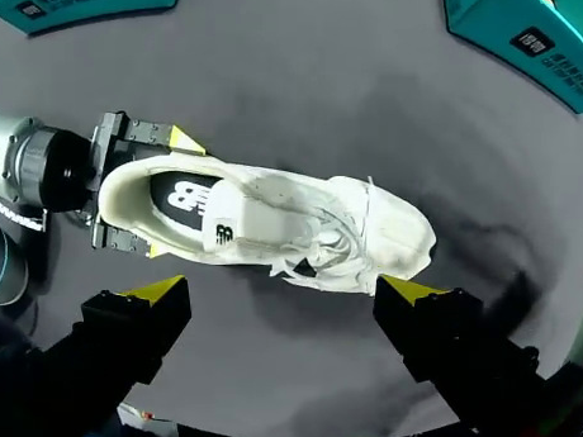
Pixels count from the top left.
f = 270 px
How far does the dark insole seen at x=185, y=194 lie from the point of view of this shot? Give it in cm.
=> About 22.7 cm.
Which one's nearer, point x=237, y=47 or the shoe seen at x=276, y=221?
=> The closer one is the shoe seen at x=276, y=221.
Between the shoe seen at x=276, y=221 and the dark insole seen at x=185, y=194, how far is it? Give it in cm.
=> The distance is about 9.7 cm.
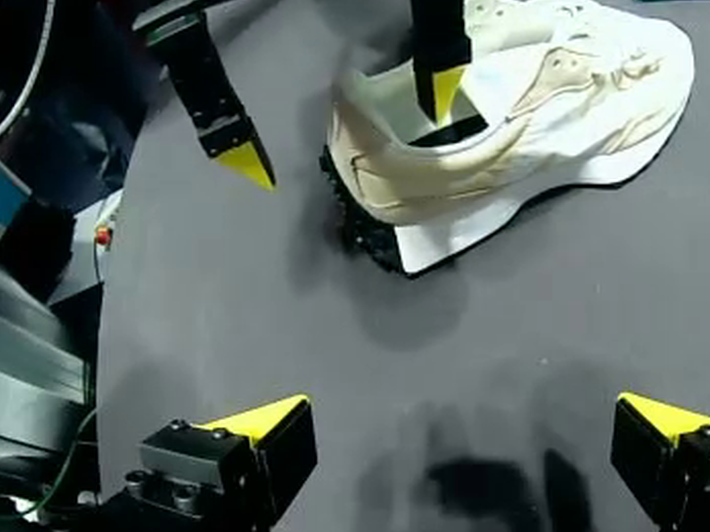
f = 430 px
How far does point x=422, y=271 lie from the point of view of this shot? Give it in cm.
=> About 27.0 cm.
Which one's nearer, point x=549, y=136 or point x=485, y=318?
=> The closer one is point x=549, y=136.
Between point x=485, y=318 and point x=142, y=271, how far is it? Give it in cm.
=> The distance is about 30.1 cm.
